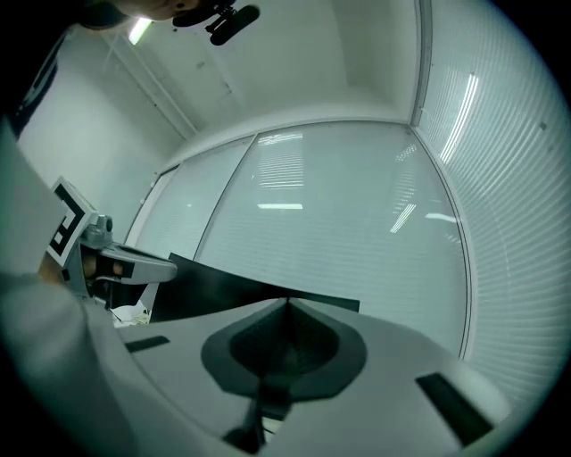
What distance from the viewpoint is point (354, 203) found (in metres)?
0.53

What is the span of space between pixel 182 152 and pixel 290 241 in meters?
2.52

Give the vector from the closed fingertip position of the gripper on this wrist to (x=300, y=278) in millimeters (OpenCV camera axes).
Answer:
(56, 119, 367)

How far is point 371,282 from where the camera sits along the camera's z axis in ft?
1.29

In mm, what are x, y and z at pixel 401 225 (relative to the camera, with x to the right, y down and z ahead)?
(442, -21, 430)

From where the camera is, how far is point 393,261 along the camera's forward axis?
0.39 metres

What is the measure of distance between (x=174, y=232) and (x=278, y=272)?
0.89 m

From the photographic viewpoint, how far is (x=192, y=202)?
91.8 centimetres

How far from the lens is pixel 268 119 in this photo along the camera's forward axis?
3.738 feet

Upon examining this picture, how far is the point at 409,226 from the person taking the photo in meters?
0.41

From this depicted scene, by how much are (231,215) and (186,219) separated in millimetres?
449

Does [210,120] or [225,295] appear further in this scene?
[210,120]

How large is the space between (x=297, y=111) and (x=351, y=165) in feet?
3.16

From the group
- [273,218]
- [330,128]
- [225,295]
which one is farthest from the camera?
[330,128]

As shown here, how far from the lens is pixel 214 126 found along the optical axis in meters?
1.76

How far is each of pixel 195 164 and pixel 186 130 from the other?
200.5 cm

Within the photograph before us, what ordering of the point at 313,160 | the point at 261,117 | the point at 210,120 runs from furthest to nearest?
the point at 210,120
the point at 261,117
the point at 313,160

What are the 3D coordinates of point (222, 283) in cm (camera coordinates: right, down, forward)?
(-17.5, 14.4, 33.5)

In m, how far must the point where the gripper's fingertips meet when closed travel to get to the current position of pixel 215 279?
0.32

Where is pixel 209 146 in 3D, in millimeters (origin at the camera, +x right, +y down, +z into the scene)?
(-909, -987, 1308)

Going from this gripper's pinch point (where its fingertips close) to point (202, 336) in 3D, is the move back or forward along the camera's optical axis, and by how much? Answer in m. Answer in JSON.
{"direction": "back", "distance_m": 0.060}

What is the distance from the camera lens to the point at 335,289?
422 millimetres

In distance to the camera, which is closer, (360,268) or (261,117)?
(360,268)

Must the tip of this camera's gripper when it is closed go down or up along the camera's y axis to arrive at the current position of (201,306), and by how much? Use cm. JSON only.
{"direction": "down", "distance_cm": 15.5}

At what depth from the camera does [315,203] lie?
58.3 centimetres

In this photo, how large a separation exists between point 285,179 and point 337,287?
0.58m

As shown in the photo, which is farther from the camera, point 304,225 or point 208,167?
point 208,167
